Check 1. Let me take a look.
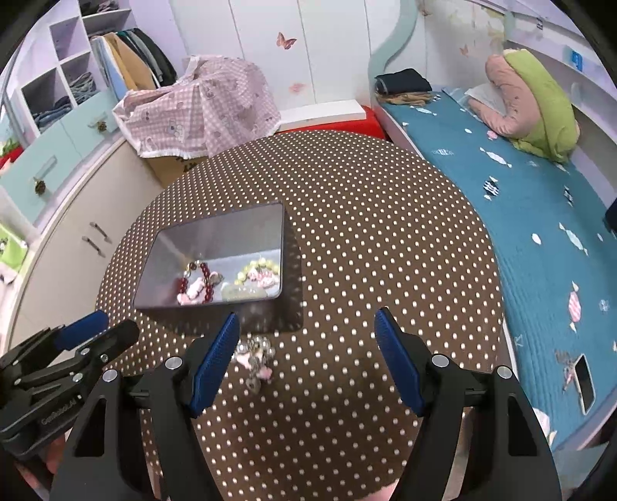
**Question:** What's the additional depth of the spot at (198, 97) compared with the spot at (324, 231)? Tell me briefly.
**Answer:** By about 16.8 inches.

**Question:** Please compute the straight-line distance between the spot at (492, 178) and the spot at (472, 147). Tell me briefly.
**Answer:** Roughly 9.1 inches in a straight line.

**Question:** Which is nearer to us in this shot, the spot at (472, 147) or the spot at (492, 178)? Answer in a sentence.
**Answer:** The spot at (492, 178) is in front.

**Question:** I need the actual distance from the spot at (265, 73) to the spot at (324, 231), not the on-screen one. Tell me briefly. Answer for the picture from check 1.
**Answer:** About 59.2 inches apart.

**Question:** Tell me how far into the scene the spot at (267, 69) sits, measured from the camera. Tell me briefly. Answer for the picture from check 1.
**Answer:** 46.3 inches from the camera.

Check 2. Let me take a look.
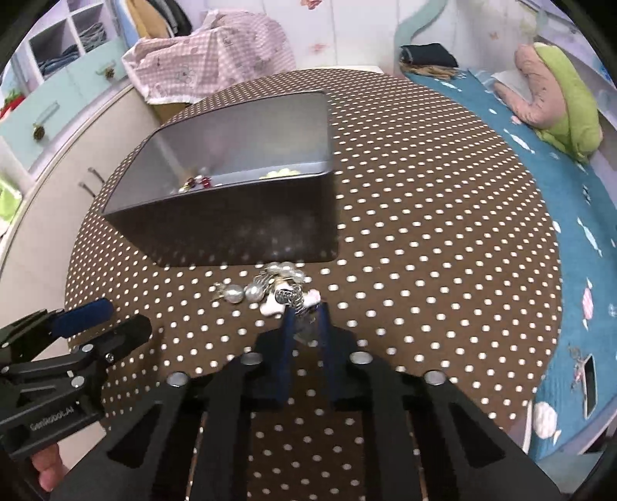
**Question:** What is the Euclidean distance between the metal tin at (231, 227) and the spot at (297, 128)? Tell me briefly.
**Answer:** Looks like 3.8 inches.

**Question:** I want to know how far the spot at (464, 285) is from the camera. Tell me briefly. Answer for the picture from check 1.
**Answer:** 7.6 inches.

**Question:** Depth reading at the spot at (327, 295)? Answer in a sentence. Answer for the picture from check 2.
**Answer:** I'd say 5.4 inches.

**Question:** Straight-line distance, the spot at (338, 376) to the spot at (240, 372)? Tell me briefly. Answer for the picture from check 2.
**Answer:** Around 1.3 inches, point to point.

